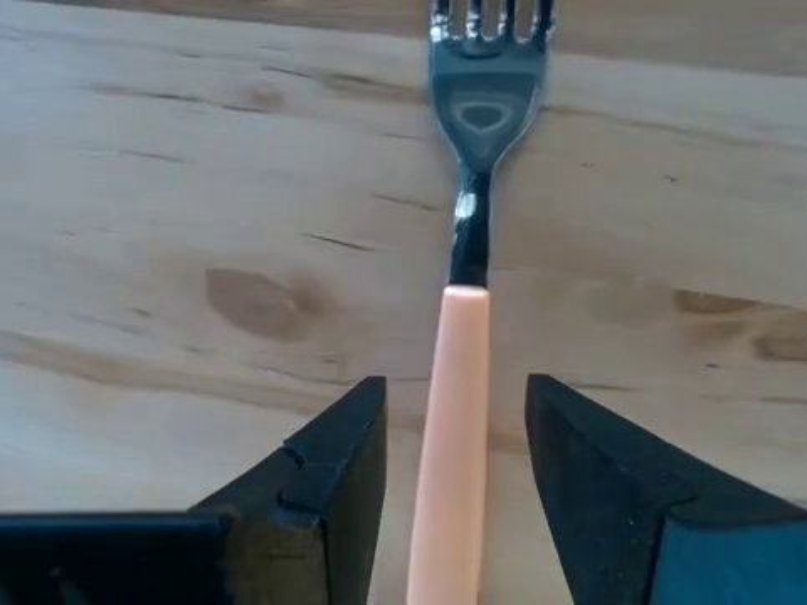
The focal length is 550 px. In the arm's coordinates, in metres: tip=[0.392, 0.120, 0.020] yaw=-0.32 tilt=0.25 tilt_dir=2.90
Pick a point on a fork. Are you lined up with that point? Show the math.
Fork: pixel (456, 387)
Spot straight below the gripper: (478, 345)
Gap right in the picture ~ -0.005 m
Gap up in the picture ~ -0.011 m
Picture right, in the arm's axes = (cos(yaw), sin(yaw)) = (cos(-0.32), sin(-0.32)) = (0.949, -0.315)
Picture up, in the arm's axes = (-sin(yaw), cos(yaw)) = (0.315, 0.949)
Move = gap right * picture right + gap up * picture up = -0.005 * (0.949, -0.315) + (-0.011) * (0.315, 0.949) = (-0.008, -0.009) m
Target = tip + move = (0.392, 0.120) + (-0.008, -0.009) = (0.384, 0.111) m
Distance to move = sqrt((-0.008)**2 + (-0.009)**2) = 0.012 m
Lined up (within 0.02 m)? 0.012 < 0.02, so yes
